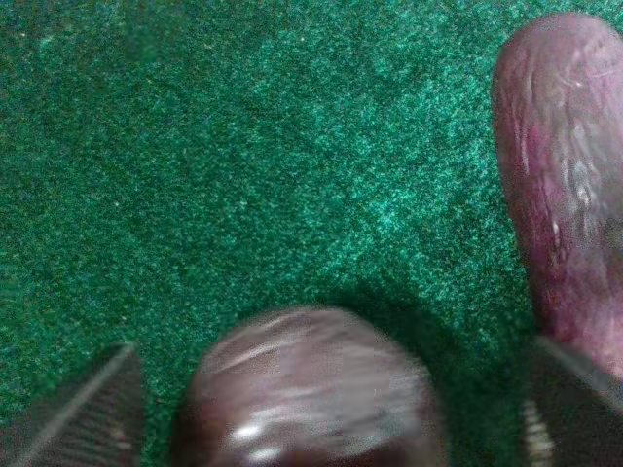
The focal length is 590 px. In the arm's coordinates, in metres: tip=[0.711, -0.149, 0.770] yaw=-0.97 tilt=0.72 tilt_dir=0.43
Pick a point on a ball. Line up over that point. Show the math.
Ball: pixel (311, 375)
Where the gripper would land: (333, 381)
Gap right in the image: about -0.005 m
Gap up in the image: about 0.001 m
Image right, in the arm's axes = (cos(yaw), sin(yaw)) = (cos(-0.97), sin(-0.97)) = (0.565, -0.825)
Image up, in the arm's axes = (-sin(yaw), cos(yaw)) = (0.825, 0.565)
Move = gap right * image right + gap up * image up = -0.005 * (0.565, -0.825) + 0.001 * (0.825, 0.565) = (-0.002, 0.005) m
Goal = tip + move = (0.711, -0.149) + (-0.002, 0.005) = (0.709, -0.144) m
Length of the move = sqrt((-0.002)^2 + 0.005^2) = 0.005 m
Lined up already (within 0.02 m)? 0.005 < 0.02, so yes
